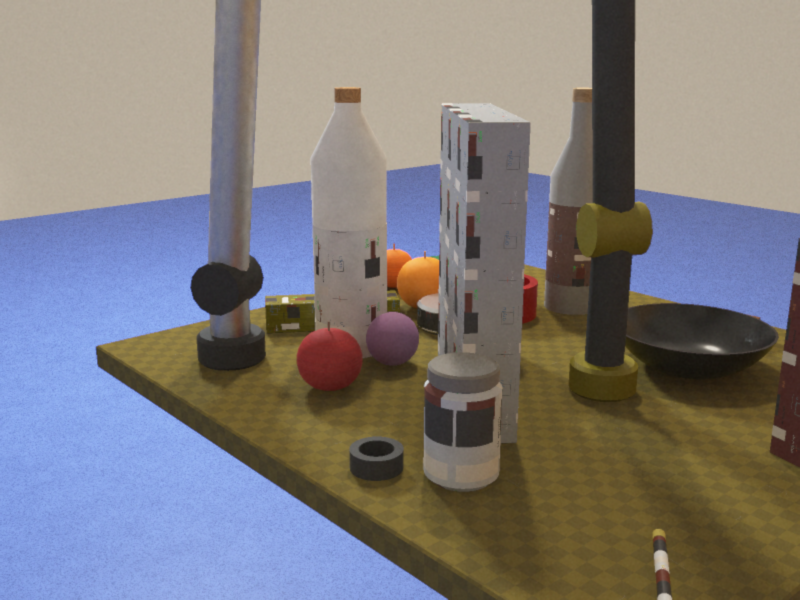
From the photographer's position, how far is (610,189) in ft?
2.873

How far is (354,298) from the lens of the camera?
40.23 inches

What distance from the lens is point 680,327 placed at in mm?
1084

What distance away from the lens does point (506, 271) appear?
0.779 meters

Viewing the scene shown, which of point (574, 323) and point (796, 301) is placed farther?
point (574, 323)

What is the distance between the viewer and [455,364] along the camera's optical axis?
73.6 centimetres

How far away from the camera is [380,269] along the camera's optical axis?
1.031 metres

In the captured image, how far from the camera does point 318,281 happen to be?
1.035m

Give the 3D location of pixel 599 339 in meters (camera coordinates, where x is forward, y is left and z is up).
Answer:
(0.916, -0.208, -0.041)

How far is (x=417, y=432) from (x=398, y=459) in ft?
0.294

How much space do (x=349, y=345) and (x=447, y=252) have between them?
143 millimetres

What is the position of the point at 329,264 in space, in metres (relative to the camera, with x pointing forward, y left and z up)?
(1.016, 0.082, 0.041)

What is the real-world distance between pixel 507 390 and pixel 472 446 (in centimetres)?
10.4

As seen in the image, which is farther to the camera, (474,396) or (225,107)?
(225,107)

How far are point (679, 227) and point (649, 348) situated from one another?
4103 mm

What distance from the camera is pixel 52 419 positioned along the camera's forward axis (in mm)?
2428

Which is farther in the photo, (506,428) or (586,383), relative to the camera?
(586,383)

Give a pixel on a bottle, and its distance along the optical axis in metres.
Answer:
(349,221), 0.995 metres
